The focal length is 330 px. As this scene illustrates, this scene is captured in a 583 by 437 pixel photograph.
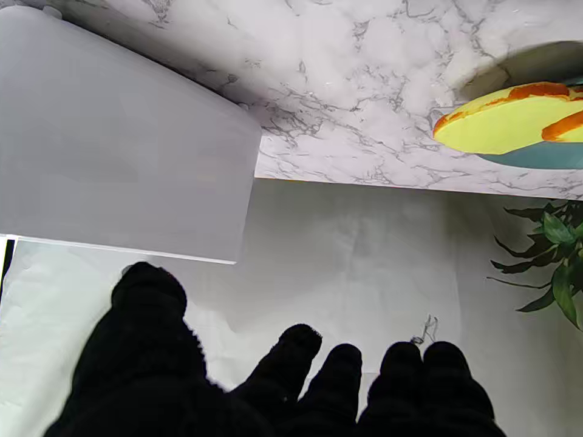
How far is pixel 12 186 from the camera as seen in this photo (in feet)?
0.73

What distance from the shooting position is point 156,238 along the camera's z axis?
279 mm

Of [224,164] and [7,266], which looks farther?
[7,266]

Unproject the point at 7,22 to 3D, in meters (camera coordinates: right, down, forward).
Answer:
(-0.190, -0.131, 0.233)

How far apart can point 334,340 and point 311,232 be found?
24.7cm

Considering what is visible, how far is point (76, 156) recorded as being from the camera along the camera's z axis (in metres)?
0.24

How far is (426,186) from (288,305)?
40.4 centimetres

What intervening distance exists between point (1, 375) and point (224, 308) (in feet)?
2.28

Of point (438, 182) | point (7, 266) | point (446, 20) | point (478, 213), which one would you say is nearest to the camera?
point (446, 20)

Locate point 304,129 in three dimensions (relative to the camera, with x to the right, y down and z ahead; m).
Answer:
(0.016, -0.106, 0.400)

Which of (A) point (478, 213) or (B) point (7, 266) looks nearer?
(A) point (478, 213)

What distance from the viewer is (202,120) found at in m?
0.30

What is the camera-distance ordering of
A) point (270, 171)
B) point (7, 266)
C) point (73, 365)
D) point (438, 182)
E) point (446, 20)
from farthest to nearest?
point (7, 266), point (73, 365), point (270, 171), point (438, 182), point (446, 20)

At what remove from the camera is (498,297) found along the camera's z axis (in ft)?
2.14

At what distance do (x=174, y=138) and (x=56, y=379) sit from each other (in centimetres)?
95.1

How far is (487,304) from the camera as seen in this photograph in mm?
652

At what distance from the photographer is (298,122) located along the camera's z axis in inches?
15.10

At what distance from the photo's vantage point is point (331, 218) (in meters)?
0.77

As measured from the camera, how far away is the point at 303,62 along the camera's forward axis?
10.67 inches

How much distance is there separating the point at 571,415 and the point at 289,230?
2.220 feet

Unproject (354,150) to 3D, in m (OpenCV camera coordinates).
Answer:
(0.084, -0.090, 0.442)

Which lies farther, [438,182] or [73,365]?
[73,365]

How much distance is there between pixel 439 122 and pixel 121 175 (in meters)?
0.25
